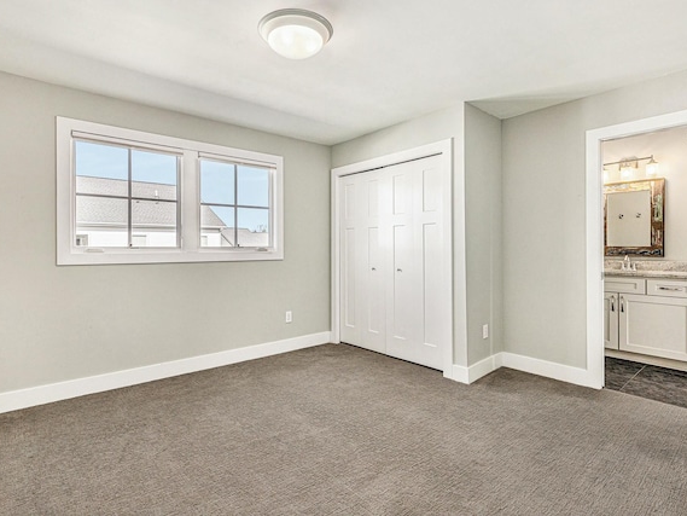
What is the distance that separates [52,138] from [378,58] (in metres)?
2.46

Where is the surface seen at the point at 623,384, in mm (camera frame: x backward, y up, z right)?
(-3351, -1071, 2363)

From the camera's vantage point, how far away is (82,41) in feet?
7.56

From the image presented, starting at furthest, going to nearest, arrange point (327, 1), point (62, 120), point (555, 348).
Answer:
point (555, 348)
point (62, 120)
point (327, 1)

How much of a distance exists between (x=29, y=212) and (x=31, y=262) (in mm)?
368

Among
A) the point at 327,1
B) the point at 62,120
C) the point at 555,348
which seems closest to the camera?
the point at 327,1

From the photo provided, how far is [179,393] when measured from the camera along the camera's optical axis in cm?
305

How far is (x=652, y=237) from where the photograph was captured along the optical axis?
14.1 ft

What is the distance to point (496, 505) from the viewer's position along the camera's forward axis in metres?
1.75

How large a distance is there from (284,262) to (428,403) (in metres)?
2.16

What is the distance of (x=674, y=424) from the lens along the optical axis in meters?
2.55

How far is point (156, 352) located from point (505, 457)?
2819mm

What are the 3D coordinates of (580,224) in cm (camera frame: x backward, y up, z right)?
(-328, 28, 196)

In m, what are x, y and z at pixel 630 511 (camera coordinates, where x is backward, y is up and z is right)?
(-1.72, -1.10, 1.24)

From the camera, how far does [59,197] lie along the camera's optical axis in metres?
2.89

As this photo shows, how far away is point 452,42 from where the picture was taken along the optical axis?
2.39 m

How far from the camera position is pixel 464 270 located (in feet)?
11.0

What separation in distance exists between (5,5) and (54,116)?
3.41 ft

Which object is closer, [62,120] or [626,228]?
[62,120]

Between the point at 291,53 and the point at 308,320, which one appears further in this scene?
the point at 308,320

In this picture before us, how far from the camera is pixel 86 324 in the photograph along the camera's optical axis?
3.01 m

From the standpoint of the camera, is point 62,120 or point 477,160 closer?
point 62,120

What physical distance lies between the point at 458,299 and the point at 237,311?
2.13 meters
